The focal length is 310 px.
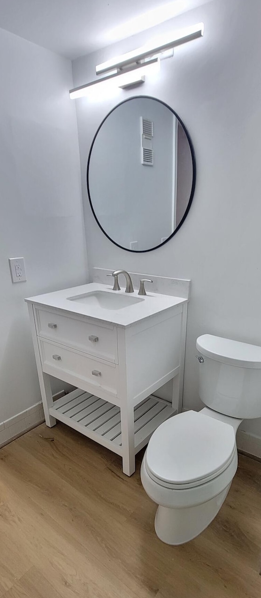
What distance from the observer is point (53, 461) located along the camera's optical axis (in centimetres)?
164

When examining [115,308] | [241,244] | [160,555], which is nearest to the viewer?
[160,555]

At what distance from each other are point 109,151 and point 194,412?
4.90 feet

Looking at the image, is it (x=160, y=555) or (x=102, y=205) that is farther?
(x=102, y=205)

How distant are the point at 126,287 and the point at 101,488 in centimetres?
103

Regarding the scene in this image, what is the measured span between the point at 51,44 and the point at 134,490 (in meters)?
2.30

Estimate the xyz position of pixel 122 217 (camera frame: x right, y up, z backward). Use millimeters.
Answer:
(-46, 479, -1872)

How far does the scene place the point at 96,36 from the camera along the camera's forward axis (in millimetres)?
1631

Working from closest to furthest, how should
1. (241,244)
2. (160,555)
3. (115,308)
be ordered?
1. (160,555)
2. (241,244)
3. (115,308)

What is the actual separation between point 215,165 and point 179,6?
67 centimetres

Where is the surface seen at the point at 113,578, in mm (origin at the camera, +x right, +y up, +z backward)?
(-61, -1014, -1096)

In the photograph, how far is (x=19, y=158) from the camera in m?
1.68

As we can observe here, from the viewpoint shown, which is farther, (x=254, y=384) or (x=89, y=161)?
(x=89, y=161)

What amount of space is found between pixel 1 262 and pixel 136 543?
144 cm

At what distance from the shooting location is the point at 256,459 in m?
1.62

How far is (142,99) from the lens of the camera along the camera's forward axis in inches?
64.9

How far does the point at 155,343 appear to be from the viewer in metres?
1.51

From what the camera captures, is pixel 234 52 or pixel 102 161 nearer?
pixel 234 52

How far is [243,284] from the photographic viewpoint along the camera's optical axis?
1.50 m

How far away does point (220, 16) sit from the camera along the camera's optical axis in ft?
4.46

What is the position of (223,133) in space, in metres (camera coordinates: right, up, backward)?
(0.41, 0.74, -1.44)

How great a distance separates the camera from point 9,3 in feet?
4.43

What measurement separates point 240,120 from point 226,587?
5.94 feet
